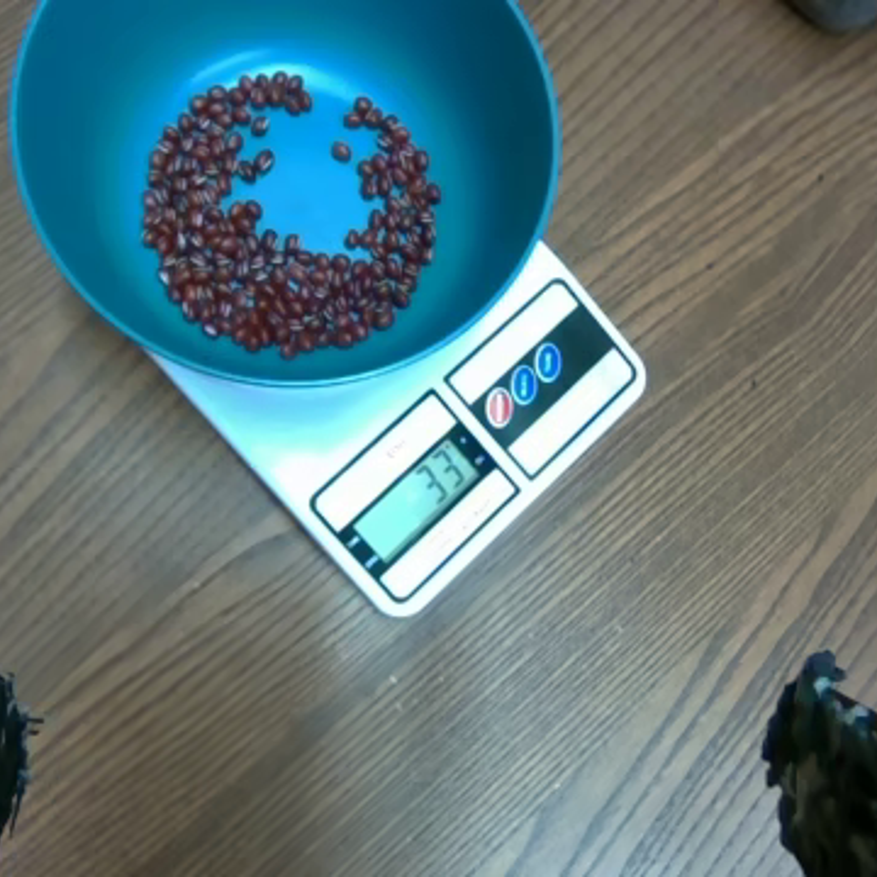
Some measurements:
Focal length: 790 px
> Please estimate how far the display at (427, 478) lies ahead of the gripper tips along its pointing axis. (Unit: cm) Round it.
21 cm
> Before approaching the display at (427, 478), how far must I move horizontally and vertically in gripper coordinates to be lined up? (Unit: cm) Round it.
right: 1 cm; down: 8 cm
